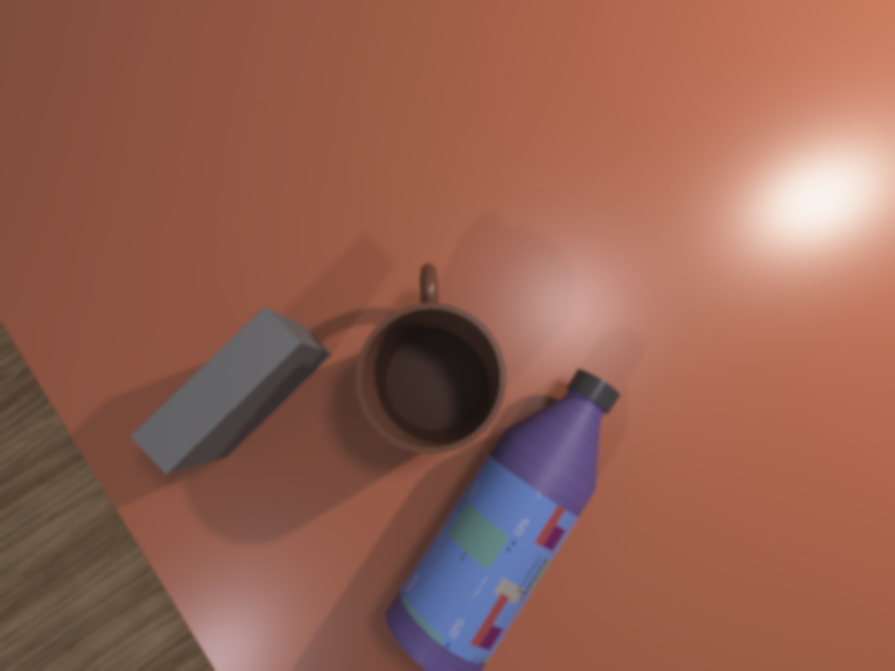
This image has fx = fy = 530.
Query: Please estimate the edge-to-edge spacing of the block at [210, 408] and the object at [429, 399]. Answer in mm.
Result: 33
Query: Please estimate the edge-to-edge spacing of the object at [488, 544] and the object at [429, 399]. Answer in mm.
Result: 16
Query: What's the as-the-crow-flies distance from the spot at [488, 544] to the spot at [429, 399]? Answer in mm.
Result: 103
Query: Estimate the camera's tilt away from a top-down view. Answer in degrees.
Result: 6
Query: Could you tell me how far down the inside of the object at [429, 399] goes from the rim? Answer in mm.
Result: 77
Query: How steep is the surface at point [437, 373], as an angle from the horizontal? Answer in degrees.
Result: 0
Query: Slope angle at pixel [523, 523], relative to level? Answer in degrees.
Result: 0
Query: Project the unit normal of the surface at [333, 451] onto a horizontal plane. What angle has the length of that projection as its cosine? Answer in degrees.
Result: 90
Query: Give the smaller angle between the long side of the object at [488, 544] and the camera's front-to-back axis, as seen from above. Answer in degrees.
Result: 34
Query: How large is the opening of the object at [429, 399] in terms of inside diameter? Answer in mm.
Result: 73
